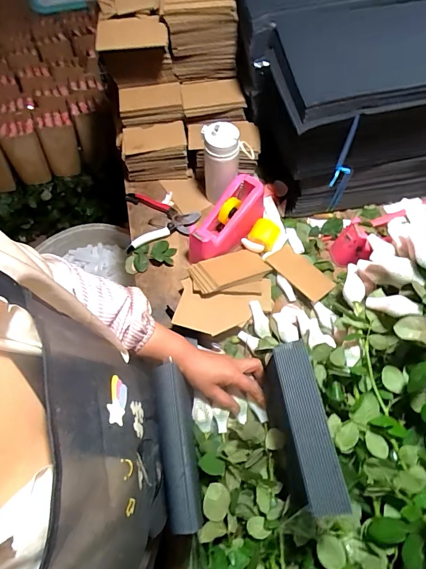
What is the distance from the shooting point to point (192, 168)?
900mm

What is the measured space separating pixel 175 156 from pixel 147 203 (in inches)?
5.02

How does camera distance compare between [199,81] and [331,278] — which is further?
[199,81]

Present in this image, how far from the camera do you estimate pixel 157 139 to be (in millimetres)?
844

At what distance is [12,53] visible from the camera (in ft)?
5.77

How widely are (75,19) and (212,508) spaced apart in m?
2.38

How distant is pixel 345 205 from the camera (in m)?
0.83

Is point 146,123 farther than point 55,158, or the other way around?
point 55,158

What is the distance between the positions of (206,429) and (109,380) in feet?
1.04

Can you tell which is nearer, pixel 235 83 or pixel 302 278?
pixel 302 278

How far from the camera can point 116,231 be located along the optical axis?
1423 millimetres

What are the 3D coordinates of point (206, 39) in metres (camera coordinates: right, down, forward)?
(-0.013, -0.533, 0.788)

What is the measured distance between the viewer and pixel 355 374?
0.57 meters

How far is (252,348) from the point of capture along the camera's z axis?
706mm

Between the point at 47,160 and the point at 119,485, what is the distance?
1.58 m

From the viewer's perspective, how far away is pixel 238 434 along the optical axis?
59.6 cm

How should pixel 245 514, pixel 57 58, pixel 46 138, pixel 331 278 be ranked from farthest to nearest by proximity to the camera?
pixel 57 58 > pixel 46 138 > pixel 331 278 > pixel 245 514

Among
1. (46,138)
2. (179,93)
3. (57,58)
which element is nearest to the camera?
(179,93)

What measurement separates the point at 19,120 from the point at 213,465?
5.252 feet

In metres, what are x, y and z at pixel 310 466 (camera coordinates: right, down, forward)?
(0.121, 0.226, 0.450)

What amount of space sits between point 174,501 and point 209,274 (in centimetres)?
39.4

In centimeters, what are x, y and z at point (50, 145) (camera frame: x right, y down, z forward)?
(-69.2, -59.0, 153.8)

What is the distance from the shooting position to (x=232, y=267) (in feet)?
2.46
